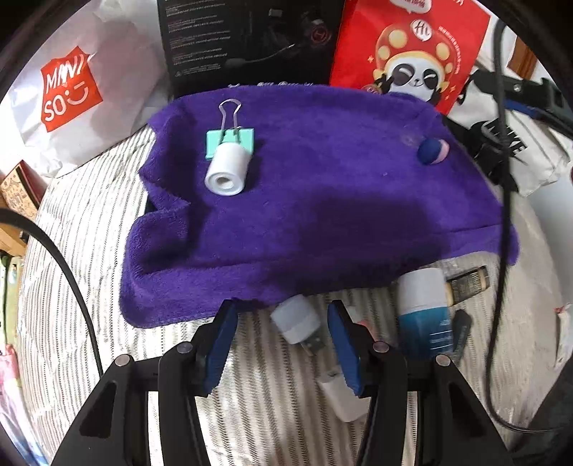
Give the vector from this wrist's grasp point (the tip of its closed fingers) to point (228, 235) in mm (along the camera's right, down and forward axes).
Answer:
(-37, -44, 19)

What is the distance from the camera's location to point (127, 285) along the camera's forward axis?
117 millimetres

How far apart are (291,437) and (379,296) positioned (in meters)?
0.112

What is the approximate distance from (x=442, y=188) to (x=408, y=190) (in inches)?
2.26

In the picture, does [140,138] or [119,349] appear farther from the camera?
[140,138]

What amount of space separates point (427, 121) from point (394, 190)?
163 mm

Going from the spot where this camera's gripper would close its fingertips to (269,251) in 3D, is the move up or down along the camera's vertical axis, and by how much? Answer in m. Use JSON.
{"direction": "up", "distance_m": 0.033}

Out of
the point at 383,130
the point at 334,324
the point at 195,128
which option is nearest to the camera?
the point at 334,324

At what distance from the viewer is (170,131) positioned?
0.156 m

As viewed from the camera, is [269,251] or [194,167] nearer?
[269,251]

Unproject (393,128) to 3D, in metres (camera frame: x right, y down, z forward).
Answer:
(0.143, -0.155, 0.226)

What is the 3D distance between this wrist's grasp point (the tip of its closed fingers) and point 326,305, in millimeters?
29

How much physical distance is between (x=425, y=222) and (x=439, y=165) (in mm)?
112

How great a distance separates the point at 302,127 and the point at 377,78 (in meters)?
0.143

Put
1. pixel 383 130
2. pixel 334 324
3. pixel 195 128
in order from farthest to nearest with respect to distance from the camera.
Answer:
pixel 383 130 → pixel 195 128 → pixel 334 324

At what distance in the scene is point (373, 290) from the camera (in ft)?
0.466

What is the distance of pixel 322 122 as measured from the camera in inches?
8.36

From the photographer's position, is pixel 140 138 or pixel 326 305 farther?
pixel 140 138

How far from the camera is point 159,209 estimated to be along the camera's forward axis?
0.125 metres

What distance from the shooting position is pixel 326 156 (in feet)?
0.618

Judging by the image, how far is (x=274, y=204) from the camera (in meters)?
0.162

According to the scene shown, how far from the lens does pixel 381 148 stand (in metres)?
0.202

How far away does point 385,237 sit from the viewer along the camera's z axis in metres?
0.157

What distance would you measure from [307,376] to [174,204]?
0.139m

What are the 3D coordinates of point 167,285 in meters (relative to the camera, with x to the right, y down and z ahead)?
(-0.059, 0.019, 0.100)

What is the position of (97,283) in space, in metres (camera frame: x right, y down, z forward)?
(-0.151, 0.029, 0.131)

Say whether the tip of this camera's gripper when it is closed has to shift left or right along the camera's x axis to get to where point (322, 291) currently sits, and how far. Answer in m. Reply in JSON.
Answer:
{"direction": "right", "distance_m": 0.025}
